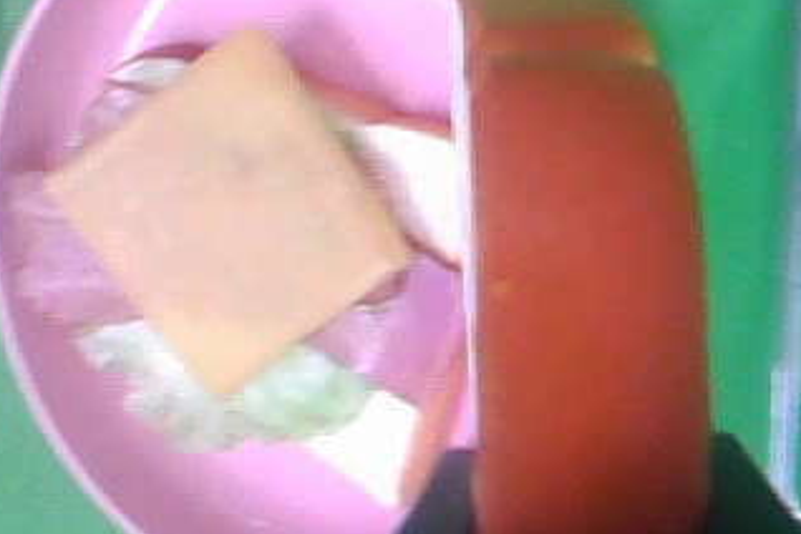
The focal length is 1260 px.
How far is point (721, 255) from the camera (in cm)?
33.4
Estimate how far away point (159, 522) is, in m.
0.375
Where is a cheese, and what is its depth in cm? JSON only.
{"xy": [227, 207], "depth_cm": 34.5}
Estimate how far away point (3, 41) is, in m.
0.410
